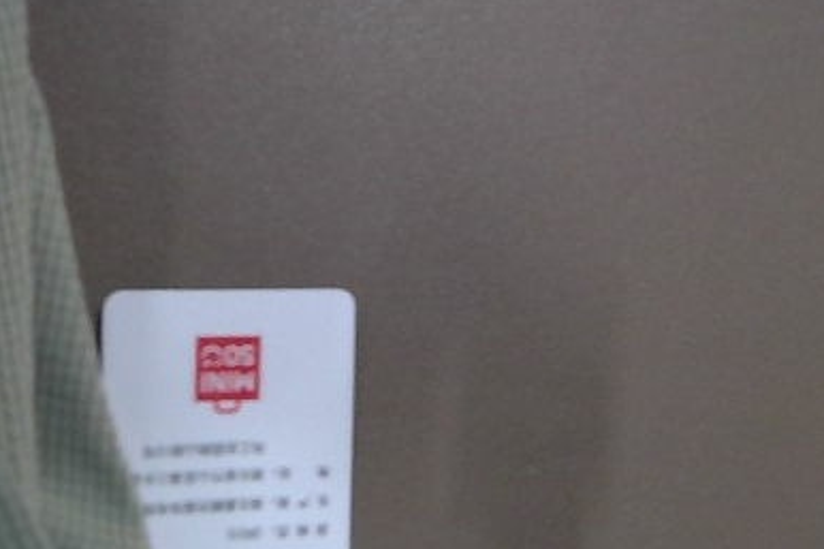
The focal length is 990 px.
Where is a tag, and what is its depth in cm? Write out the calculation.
Location: (229, 383)
Edges: (148, 523), (349, 523)
Span in pixels = 349 - 148 = 201 px
Actual span: about 3.3 cm
Depth = focal length * actual span / span in pixels = 990 * 3.3 / 201 = 16.3 cm
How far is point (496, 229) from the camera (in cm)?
17.0
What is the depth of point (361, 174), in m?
0.17
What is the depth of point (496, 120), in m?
0.17
